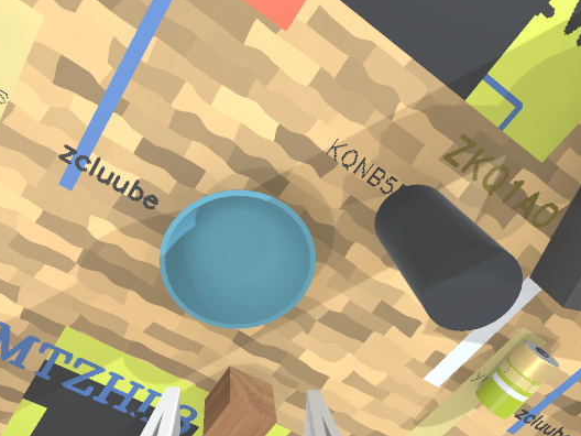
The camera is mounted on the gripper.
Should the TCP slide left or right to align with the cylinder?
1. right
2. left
1

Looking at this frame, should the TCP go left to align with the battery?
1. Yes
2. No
2

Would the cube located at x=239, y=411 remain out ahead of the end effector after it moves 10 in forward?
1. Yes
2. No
2

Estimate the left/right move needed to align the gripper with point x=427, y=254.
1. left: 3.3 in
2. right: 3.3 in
2

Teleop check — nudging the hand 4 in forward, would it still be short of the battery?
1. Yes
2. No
1

